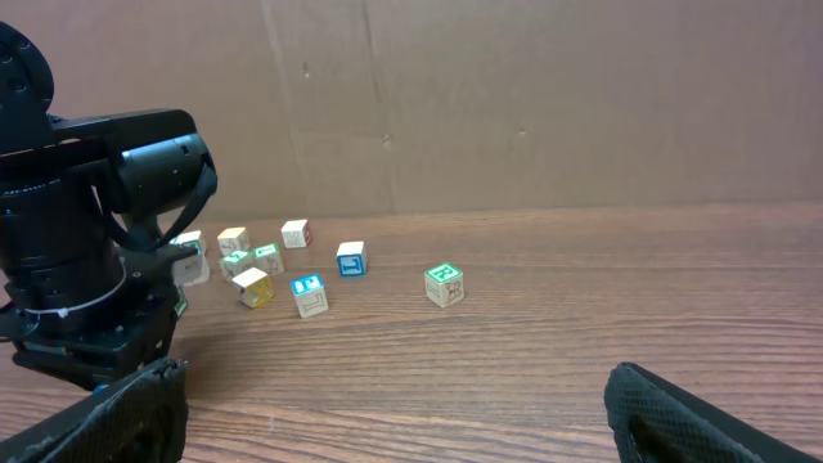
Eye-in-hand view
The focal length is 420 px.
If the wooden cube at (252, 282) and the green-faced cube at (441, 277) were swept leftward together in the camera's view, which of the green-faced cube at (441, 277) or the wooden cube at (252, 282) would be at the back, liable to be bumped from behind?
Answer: the green-faced cube
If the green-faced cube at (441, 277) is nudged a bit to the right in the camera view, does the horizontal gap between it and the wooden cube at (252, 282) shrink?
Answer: no
